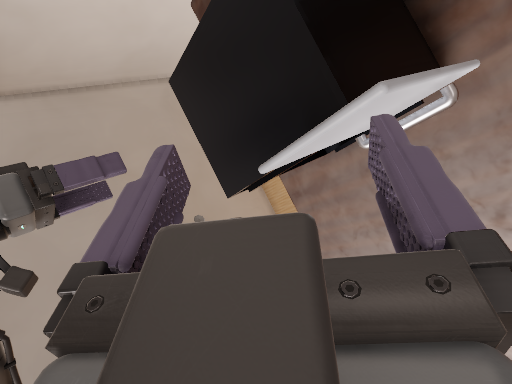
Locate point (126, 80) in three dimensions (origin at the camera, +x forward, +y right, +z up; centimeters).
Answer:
(165.7, -69.8, 60.1)

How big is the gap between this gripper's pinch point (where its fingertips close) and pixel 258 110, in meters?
0.208

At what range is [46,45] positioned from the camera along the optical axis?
119.1 centimetres

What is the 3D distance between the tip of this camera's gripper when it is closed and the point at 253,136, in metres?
0.220

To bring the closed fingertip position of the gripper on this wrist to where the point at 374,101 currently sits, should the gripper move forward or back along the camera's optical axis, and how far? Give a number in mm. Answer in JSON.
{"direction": "forward", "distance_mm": 23}

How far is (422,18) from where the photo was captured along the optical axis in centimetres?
42.8

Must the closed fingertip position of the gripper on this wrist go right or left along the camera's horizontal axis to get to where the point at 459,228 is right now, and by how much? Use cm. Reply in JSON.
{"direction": "right", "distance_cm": 4.8}

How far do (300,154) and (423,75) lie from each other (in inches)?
4.13

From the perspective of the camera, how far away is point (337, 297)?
0.065 m

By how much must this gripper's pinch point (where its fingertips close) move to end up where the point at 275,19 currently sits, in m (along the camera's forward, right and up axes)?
(0.138, 0.011, 0.146)

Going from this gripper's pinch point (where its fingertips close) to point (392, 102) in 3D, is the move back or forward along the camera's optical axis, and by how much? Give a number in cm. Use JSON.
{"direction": "forward", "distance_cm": 7.2}

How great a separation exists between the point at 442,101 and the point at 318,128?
0.474 ft

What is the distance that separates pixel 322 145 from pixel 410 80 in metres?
0.104

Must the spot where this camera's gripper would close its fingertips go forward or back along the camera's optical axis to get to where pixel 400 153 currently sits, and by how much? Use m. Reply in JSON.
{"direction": "back", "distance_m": 0.042}

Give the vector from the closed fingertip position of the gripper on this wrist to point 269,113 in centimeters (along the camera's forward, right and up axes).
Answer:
(18.3, 0.7, 6.8)

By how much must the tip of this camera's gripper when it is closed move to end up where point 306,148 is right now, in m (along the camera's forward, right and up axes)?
(0.085, 0.032, 0.015)

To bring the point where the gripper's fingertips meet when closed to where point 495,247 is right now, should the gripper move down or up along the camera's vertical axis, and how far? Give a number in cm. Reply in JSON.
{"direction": "down", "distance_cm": 3.3}

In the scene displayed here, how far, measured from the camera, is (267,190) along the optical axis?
1923mm

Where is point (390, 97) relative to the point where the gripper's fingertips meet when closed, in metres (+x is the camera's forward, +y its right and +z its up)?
(0.040, 0.078, 0.041)

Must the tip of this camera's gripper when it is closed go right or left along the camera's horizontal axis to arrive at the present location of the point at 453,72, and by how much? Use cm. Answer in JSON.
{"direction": "right", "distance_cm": 15.0}
